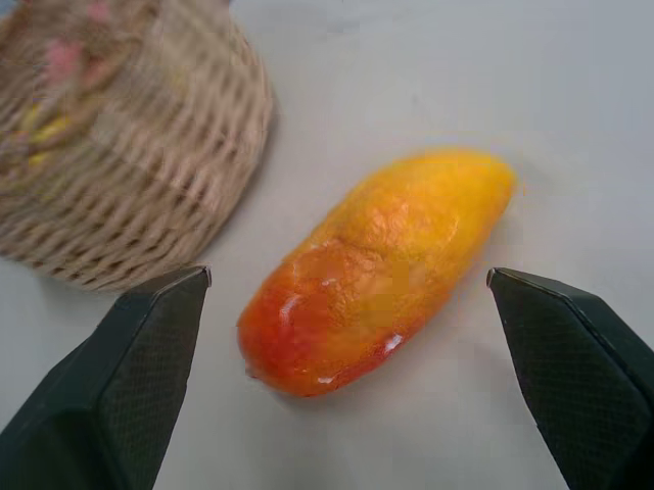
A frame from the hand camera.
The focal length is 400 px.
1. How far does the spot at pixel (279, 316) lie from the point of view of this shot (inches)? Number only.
5.3
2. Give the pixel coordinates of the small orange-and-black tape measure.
Small orange-and-black tape measure not visible.
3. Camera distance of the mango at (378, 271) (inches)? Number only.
5.0
